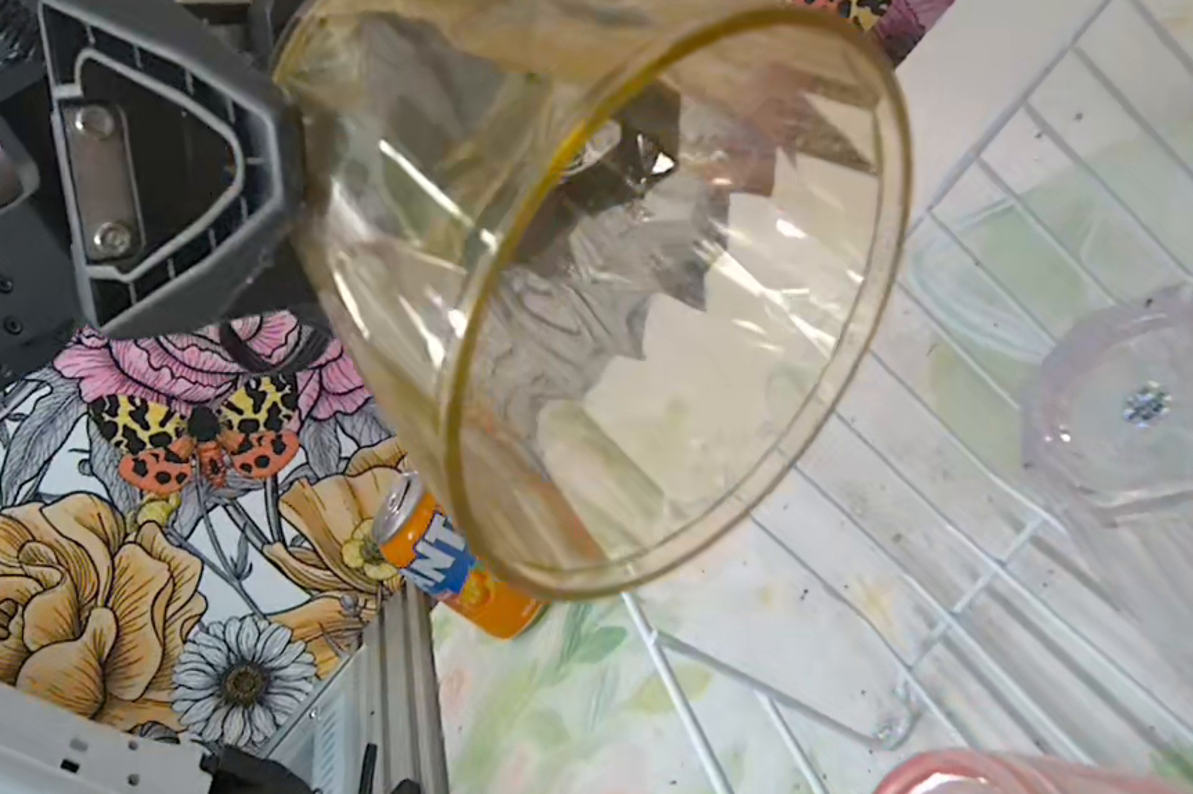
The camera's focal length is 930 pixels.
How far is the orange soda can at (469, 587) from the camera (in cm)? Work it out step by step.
Real size ≈ 11.8 cm
Edge pixels: (385, 501), (517, 635)
Apparent size = √((517 - 385)² + (635 - 501)²) = 188 px
Distance = focal length · real size / apparent size = 930 · 11.8 / 188 = 58.4 cm
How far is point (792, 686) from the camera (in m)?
0.419
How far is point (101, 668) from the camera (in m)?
0.780
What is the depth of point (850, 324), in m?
0.127
